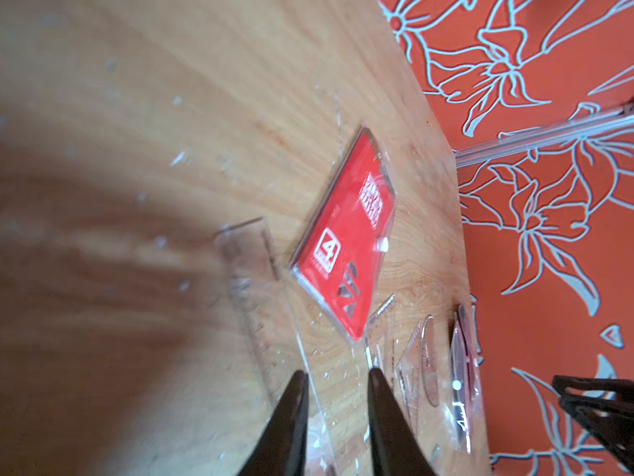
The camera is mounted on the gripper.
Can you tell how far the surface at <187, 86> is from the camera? About 0.116 meters.
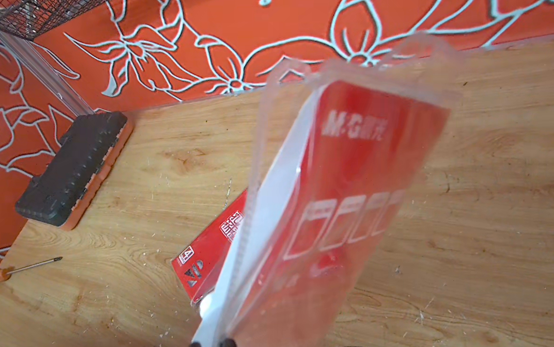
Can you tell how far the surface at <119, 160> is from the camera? About 0.651 meters.
